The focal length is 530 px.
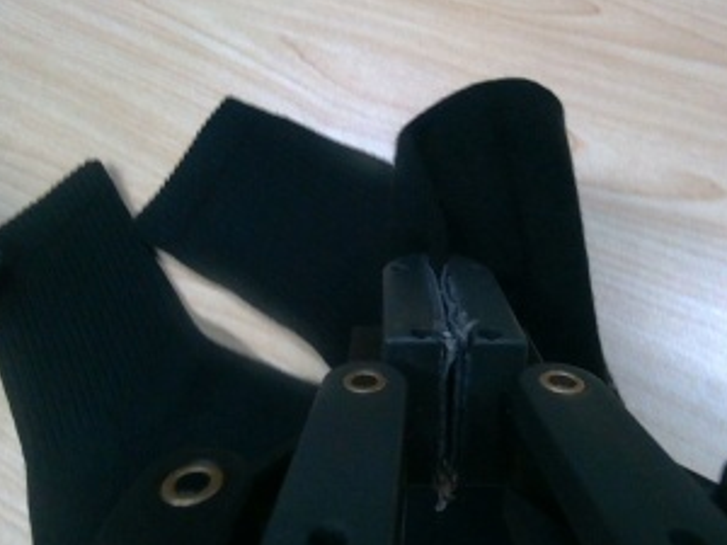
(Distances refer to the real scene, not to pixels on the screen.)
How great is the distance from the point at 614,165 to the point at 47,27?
28.5cm

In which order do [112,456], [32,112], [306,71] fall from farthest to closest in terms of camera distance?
1. [32,112]
2. [306,71]
3. [112,456]

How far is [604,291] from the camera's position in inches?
6.73

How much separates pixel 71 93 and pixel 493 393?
0.26 m

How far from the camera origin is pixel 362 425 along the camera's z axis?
0.209 feet

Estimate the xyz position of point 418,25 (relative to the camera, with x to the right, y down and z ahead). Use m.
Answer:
(0.024, -0.107, 0.228)

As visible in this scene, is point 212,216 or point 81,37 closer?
point 212,216

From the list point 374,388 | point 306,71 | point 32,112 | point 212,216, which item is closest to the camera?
point 374,388

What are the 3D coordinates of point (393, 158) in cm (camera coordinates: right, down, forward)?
(1.2, -4.4, 20.6)

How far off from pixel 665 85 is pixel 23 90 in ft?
0.96

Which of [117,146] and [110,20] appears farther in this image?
[110,20]

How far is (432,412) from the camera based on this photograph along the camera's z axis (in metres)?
0.08

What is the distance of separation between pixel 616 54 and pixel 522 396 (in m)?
0.18

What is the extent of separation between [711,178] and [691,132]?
0.064 feet

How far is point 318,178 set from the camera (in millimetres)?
204

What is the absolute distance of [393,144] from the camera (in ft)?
0.68

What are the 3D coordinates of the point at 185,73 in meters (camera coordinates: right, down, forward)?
(-0.082, -0.092, 0.246)

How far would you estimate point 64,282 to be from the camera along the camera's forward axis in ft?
0.70

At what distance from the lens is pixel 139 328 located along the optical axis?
0.647 feet

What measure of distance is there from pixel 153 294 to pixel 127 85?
0.11 m

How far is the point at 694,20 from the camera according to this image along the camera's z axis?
7.87 inches

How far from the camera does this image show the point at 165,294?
0.661ft

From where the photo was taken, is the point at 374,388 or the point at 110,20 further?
the point at 110,20
